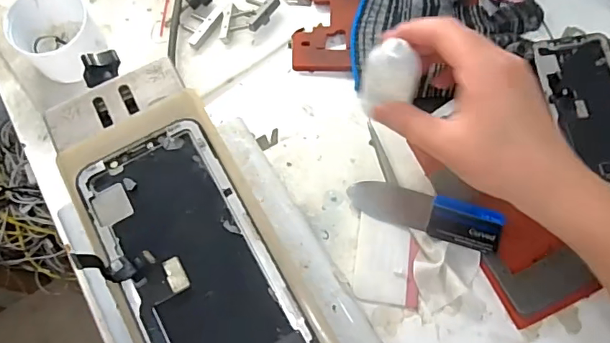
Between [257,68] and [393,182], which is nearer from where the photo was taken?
[393,182]

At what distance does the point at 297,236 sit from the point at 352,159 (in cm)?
12.6

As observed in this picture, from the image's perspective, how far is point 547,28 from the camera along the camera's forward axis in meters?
0.446

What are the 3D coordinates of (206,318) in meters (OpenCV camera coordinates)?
(-0.045, 0.067, 0.215)

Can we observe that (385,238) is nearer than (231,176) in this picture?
No

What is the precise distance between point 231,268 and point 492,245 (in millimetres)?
229

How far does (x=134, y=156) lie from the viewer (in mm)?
242

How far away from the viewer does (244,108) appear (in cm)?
42.2

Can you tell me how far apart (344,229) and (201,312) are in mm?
187

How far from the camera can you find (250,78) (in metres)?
0.434

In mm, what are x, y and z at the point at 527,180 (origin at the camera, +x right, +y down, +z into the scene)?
(127, 6, 279)

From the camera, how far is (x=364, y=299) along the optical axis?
1.198 ft

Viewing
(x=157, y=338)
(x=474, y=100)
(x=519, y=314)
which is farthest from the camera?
(x=519, y=314)

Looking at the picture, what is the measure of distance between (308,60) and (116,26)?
178 mm

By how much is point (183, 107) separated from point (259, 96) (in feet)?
0.599

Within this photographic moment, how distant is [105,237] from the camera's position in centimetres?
22.6

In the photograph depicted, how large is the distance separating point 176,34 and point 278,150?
14.3cm

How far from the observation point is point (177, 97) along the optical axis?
0.253 meters

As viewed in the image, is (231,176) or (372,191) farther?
(372,191)

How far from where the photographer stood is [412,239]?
377mm

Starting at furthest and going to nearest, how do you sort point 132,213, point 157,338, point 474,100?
point 474,100 → point 132,213 → point 157,338

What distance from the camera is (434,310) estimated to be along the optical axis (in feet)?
1.196

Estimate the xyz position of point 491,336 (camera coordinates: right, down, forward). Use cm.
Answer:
(13.9, 12.3, 35.9)
